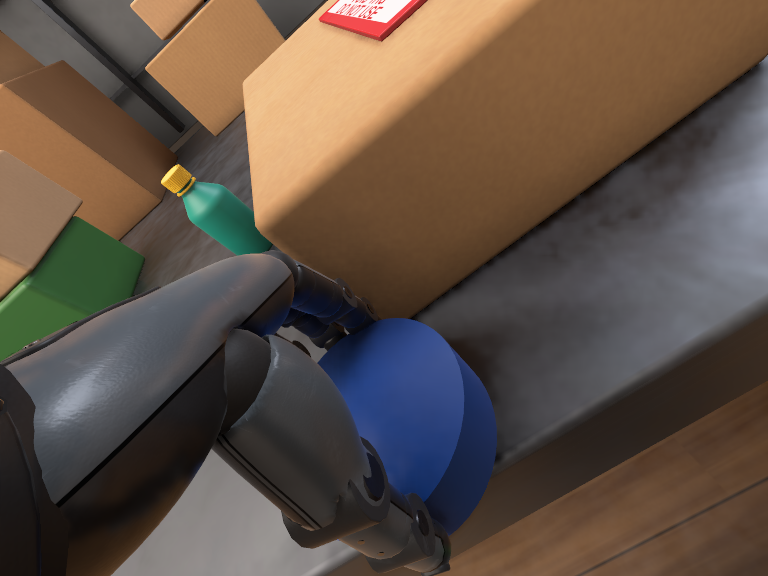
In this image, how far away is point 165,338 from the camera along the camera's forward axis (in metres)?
0.067

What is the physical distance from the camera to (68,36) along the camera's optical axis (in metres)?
1.217

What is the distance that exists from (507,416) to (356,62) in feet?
0.770

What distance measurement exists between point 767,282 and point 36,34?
187.4cm

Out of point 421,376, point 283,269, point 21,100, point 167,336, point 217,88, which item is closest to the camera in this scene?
point 167,336

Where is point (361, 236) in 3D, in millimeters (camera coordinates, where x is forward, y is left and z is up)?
(204, 13, 29)

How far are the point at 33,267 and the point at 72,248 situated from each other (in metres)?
0.098

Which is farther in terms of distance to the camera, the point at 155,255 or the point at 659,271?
the point at 155,255

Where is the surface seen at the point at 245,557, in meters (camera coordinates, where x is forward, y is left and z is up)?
(0.232, 0.089, -0.174)

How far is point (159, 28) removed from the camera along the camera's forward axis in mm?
918

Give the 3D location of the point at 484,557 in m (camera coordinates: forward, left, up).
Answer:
(0.762, -0.213, -0.570)

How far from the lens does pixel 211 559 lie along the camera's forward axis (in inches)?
9.68

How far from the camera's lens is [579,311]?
20.0 cm

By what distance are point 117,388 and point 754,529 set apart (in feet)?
3.003

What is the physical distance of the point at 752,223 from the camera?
0.177m

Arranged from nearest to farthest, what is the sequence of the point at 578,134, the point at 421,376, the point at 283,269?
the point at 283,269 < the point at 421,376 < the point at 578,134

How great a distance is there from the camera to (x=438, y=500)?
132 millimetres

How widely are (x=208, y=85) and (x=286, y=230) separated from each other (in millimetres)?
1042

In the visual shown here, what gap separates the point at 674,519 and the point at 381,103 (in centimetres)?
85.9

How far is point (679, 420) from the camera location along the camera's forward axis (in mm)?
223

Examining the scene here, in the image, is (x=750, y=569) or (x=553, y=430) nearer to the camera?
(x=553, y=430)

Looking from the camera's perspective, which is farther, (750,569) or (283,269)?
(750,569)

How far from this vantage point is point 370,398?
0.156m
